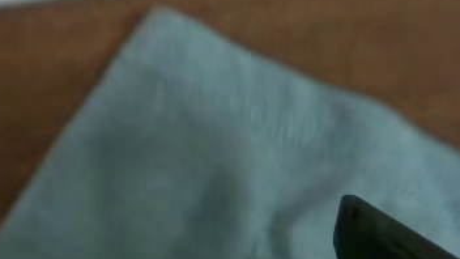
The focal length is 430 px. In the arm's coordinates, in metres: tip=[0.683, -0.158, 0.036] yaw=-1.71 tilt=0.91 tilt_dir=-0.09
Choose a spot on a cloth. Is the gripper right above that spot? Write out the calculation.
Cloth: at (214, 149)
Where the gripper would land: (172, 233)
Error right in the image ≈ 0.013 m
Error up in the image ≈ 0.025 m
Image right, in the arm's axes = (cos(yaw), sin(yaw)) = (cos(-1.71), sin(-1.71)) = (-0.139, -0.990)
Image up, in the arm's axes = (-sin(yaw), cos(yaw)) = (0.990, -0.139)
Move = error right × image right + error up × image up = 0.013 × (-0.139, -0.990) + 0.025 × (0.990, -0.139) = (0.023, -0.016) m
Goal = tip + move = (0.683, -0.158) + (0.023, -0.016) = (0.706, -0.174) m
Distance to move = √(0.023² + (-0.016)²) = 0.028 m
Lined up (within 0.02 m)? 0.028 ≥ 0.02, so no
